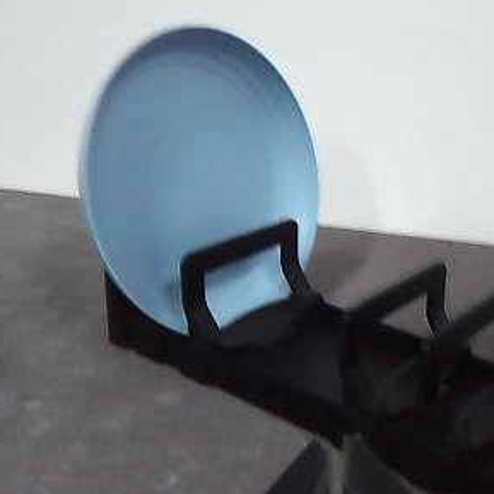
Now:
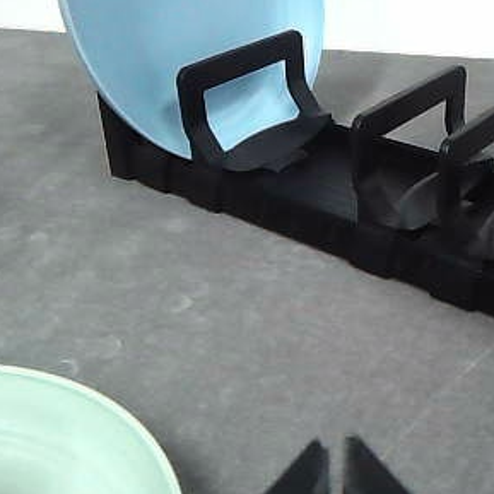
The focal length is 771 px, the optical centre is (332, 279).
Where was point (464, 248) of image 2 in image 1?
[441, 439]
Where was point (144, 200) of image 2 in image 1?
[139, 371]
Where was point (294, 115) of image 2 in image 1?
[286, 293]
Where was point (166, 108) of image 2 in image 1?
[168, 286]
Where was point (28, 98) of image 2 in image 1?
[34, 261]
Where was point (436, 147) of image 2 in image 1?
[418, 334]
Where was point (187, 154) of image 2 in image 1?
[184, 330]
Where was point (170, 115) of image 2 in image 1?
[170, 292]
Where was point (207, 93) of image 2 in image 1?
[207, 273]
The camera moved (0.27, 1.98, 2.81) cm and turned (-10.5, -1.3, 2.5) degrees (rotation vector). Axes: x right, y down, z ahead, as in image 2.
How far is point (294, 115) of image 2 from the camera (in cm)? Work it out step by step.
In image 1: (286, 293)
Lens distortion: small
Corrected for the turn = (286, 293) rotated by (10.5, 1.3, -2.5) degrees = (301, 152)
Parallax in y = 152 - 115 = 37 px
Pixels from centre = 152 - 279 = -127 px
Depth = (focal length × move down - pixels from centre × move ahead) / parallax = (771 × 1.98 - (-127) × 2.81) / 37 = (1526.58 - (-356.87)) / 37 = 1883.45 / 37 = 50.9 cm
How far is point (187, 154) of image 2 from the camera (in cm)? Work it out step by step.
In image 1: (184, 330)
Lens distortion: small
Corrected for the turn = (184, 330) rotated by (10.5, 1.3, -2.5) degrees = (201, 194)
Parallax in y = 194 - 154 = 40 px
Pixels from centre = 194 - 279 = -85 px
Depth = (focal length × move down - pixels from centre × move ahead) / parallax = (771 × 1.98 - (-85) × 2.81) / 40 = (1526.58 - (-238.85)) / 40 = 1765.43 / 40 = 44.1 cm
